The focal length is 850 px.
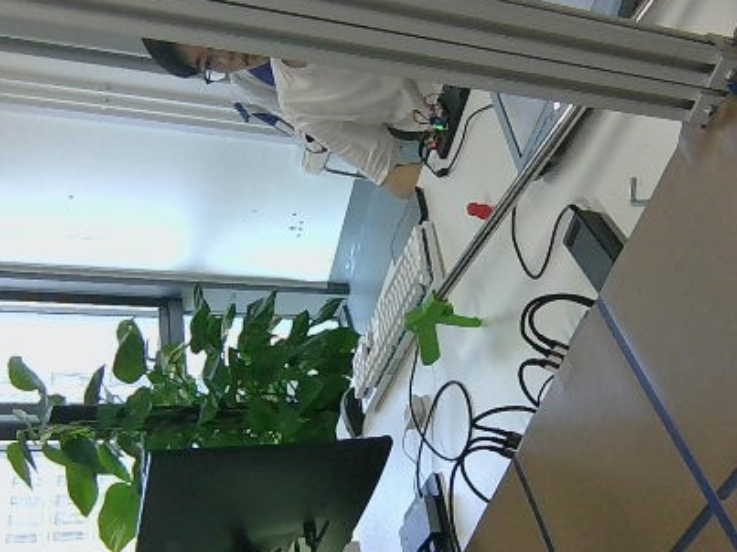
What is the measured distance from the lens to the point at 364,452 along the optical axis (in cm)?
115.1

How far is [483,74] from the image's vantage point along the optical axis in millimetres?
583

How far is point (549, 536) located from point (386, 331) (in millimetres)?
717

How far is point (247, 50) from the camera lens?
54.4 centimetres

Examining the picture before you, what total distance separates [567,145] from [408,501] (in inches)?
27.86

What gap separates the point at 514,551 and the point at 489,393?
0.919ft

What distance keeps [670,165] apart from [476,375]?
574 millimetres

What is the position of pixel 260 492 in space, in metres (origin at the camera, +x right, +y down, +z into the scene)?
(-0.145, 0.293, 1.154)

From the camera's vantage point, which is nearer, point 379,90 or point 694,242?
point 694,242

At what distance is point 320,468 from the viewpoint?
1151mm

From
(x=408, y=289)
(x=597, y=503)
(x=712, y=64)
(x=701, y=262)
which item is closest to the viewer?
(x=712, y=64)

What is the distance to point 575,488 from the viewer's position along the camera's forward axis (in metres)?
0.81

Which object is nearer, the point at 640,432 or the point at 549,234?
the point at 640,432

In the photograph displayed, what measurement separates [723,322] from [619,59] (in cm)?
21.3

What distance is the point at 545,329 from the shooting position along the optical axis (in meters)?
0.99

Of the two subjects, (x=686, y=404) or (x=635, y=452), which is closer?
(x=686, y=404)

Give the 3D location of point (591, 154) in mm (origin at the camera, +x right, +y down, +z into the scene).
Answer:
(255, -139, 960)

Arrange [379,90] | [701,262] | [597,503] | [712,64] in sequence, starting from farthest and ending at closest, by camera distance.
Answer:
[379,90]
[597,503]
[701,262]
[712,64]

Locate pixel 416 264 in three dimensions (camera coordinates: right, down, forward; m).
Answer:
(0.079, -0.020, 1.410)

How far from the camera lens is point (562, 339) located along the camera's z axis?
0.95 meters

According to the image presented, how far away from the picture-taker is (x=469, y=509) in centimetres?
117.5

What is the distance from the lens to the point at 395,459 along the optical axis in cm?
150.8

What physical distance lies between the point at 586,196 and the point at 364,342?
79.7 centimetres
